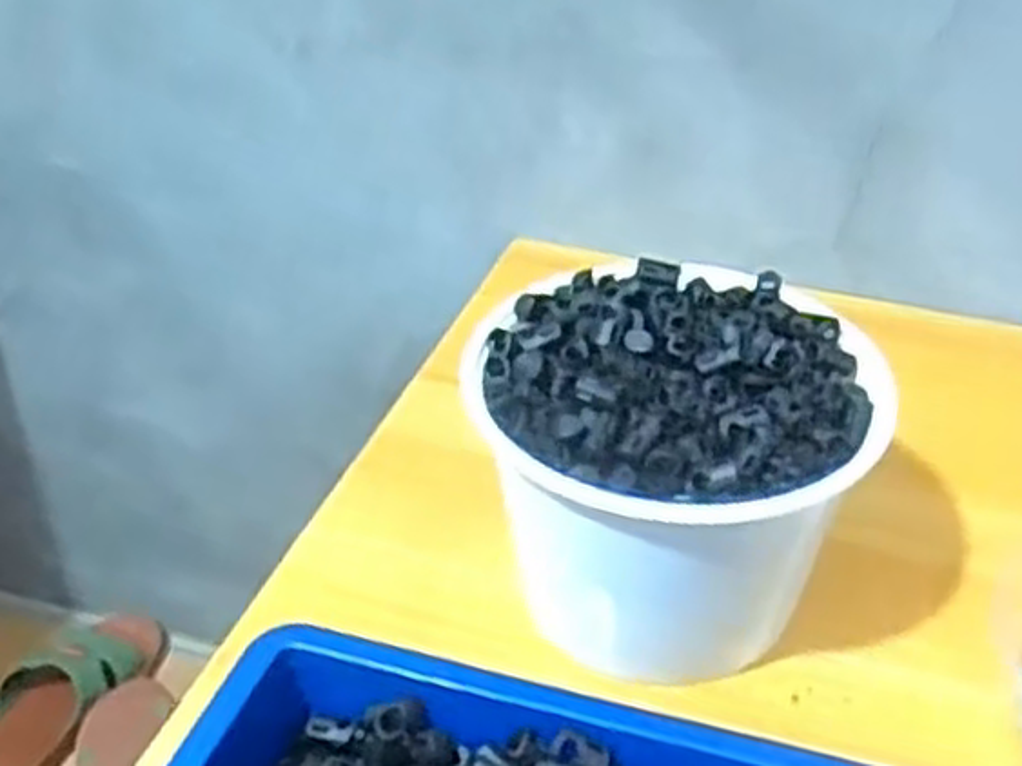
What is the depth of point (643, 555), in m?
0.460
